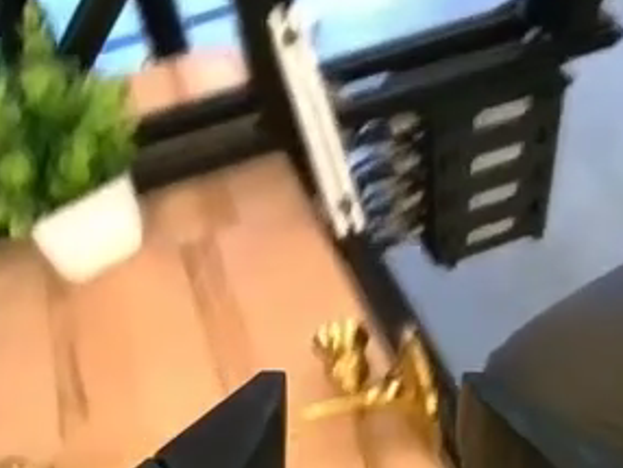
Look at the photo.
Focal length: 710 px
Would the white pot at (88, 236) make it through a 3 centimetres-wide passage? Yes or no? No.
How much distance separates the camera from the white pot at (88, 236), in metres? The camera is 0.451 metres from the white pot at (88, 236).
